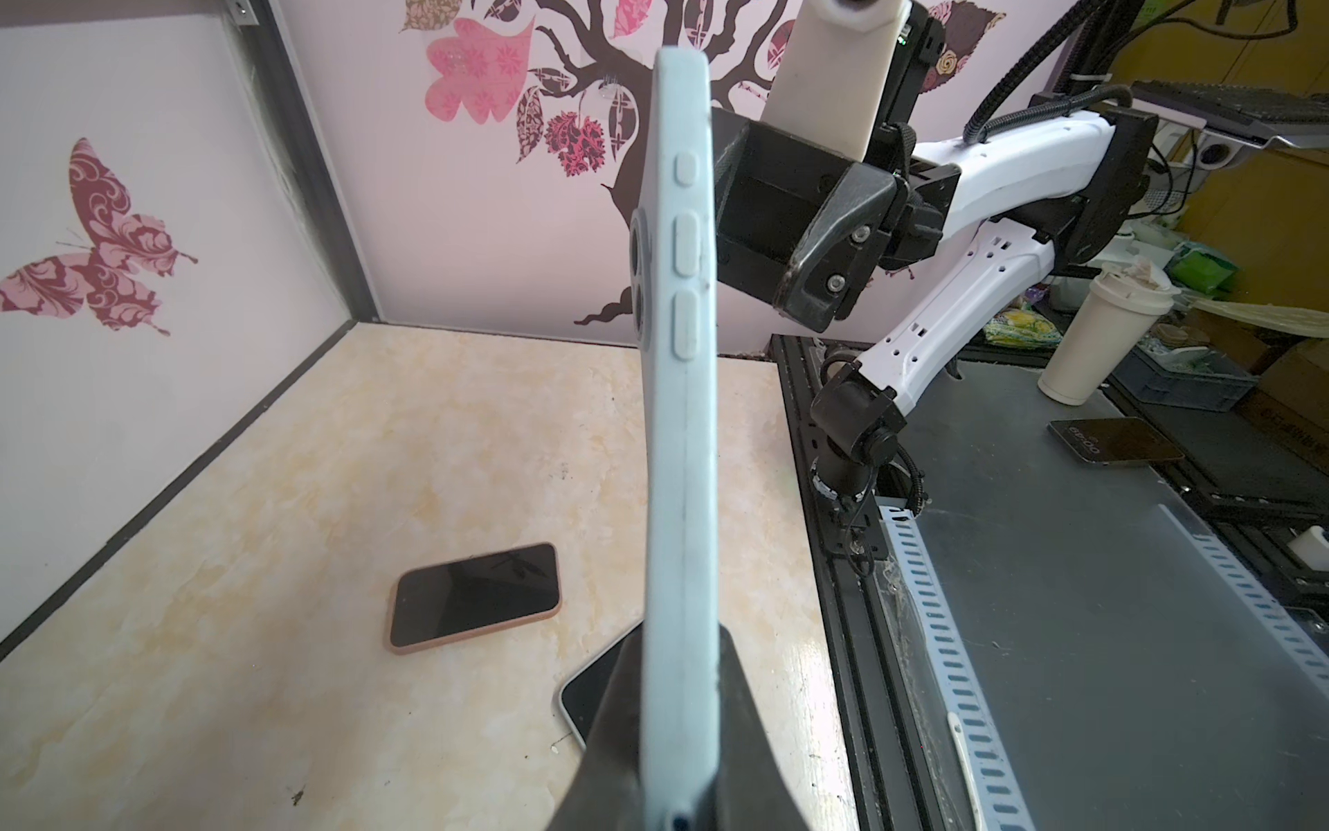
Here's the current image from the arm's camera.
<question>Which side of the pink-edged phone do I nudge, left or right, so it ends up farther from the middle of the image?</question>
<answer>right</answer>
<question>Which way does the pink-edged phone travel if it's shoved outward, away from the photo's middle, left or right?</question>
<answer>left</answer>
